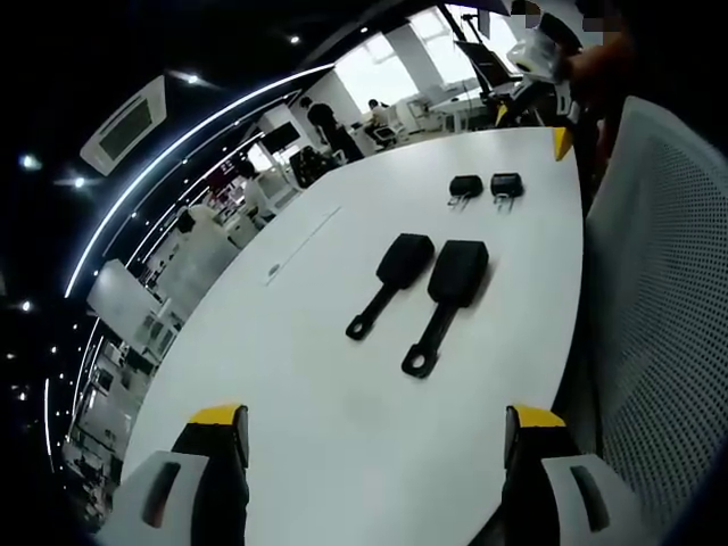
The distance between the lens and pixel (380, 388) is 22 cm.
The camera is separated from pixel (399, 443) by 17 cm.
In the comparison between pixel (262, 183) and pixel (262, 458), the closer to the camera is pixel (262, 458).
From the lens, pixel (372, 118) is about 365 cm away.
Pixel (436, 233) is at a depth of 34 cm.
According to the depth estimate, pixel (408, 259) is 29 cm from the camera.
